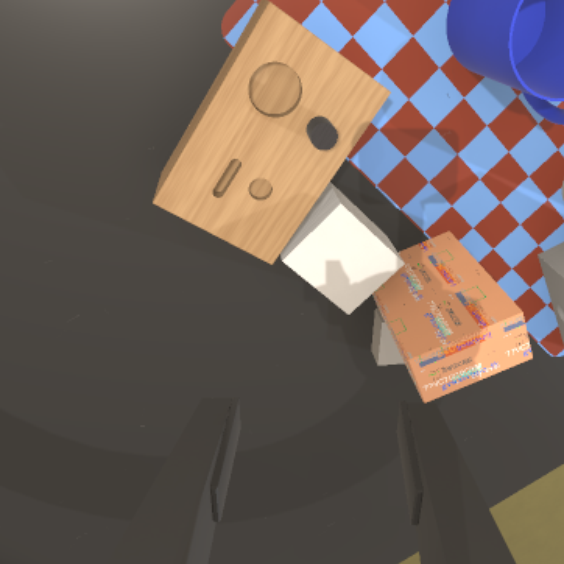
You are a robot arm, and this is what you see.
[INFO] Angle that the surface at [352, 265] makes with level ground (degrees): 0 deg
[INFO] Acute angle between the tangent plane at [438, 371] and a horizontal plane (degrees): 0 deg
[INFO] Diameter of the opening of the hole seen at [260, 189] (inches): 0.6 in
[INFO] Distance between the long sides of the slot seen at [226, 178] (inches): 0.3 in
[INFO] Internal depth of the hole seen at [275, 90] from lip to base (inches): 0.4 in
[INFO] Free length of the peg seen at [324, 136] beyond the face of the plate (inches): 0.7 in
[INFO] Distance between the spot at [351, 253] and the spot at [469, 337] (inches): 4.0 in
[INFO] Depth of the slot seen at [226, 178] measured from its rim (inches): 0.4 in
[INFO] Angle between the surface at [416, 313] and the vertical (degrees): 0 deg
